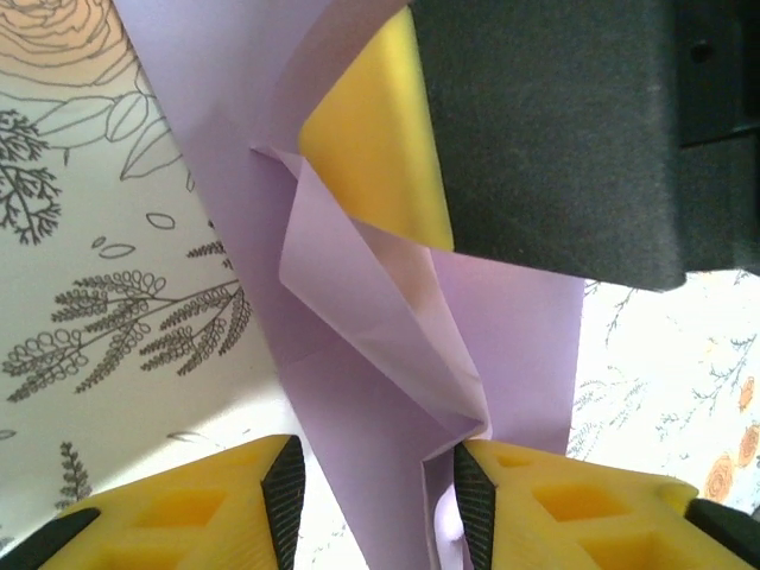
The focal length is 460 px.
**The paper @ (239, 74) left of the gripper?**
Yes

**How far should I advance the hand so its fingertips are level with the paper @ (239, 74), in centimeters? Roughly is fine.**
4

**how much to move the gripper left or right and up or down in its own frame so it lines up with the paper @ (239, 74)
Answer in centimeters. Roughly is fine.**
3 to the left, then 7 up

